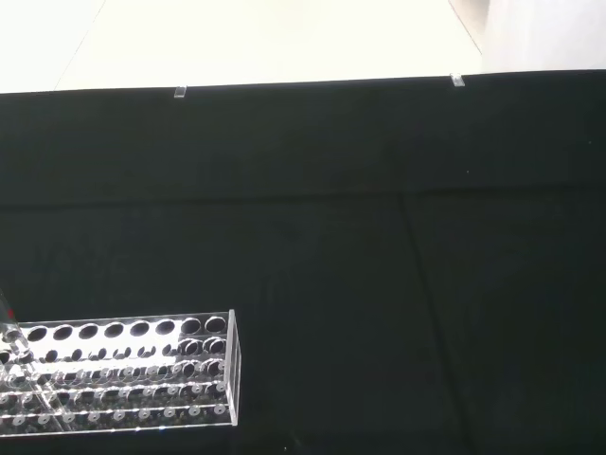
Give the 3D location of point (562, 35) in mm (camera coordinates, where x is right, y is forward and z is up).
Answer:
(589, 1338, 442)

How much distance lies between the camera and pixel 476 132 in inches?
36.61

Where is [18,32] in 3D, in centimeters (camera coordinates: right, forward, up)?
(-108.3, 220.0, 73.7)

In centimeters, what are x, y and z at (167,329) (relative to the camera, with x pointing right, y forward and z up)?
(-13.1, 54.9, -9.6)

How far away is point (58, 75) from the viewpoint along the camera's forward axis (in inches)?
95.11

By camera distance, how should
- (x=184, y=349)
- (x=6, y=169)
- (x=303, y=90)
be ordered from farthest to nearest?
(x=303, y=90) > (x=6, y=169) > (x=184, y=349)

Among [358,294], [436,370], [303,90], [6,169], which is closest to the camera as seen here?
[436,370]

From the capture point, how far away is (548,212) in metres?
0.777

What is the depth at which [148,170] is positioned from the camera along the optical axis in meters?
0.865

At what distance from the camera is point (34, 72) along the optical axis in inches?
89.10

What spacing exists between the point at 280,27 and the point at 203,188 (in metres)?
1.967

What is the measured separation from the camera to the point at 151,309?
0.659 metres

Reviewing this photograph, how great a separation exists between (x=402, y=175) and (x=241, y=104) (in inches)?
13.11

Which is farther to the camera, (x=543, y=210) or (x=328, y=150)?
(x=328, y=150)

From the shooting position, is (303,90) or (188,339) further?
(303,90)

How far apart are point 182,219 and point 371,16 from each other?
7.191 feet

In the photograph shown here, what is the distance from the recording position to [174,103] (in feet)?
3.327

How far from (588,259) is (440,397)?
0.285 m

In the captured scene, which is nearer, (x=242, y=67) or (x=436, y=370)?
(x=436, y=370)

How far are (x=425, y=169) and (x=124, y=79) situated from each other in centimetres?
173.8

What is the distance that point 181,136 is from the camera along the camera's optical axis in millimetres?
934

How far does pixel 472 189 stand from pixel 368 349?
0.322 m

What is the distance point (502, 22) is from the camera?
1676mm
